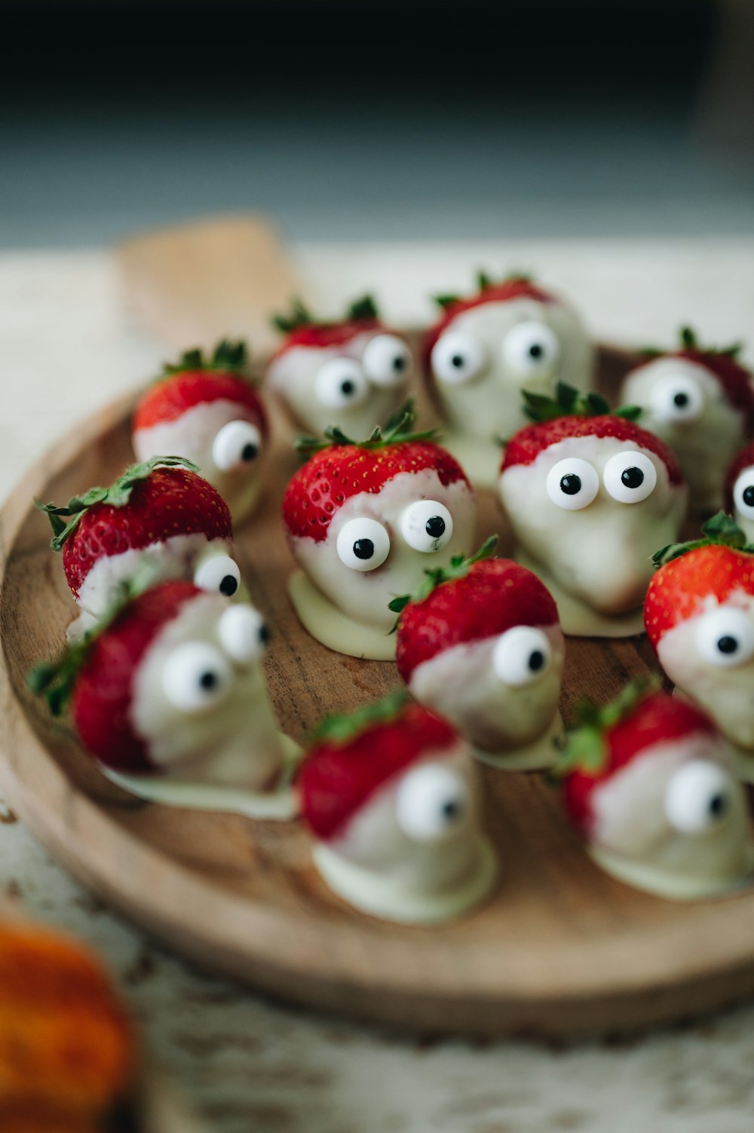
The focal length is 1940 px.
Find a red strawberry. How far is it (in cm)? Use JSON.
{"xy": [135, 515], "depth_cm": 37.7}
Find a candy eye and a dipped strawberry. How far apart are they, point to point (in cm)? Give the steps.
Candy eye: at (432, 803), depth ≈ 32.3 cm
Dipped strawberry: at (178, 702), depth ≈ 34.0 cm
Difference in the image plane ≈ 4.7 cm
Depth difference = 34.0 - 32.3 = 1.7 cm
Distance = √(difference in the image plane² + depth difference²) = √(4.7² + 1.7²) = 5.0 cm
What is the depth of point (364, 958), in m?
0.32
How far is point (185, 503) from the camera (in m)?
0.38
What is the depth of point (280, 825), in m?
0.35
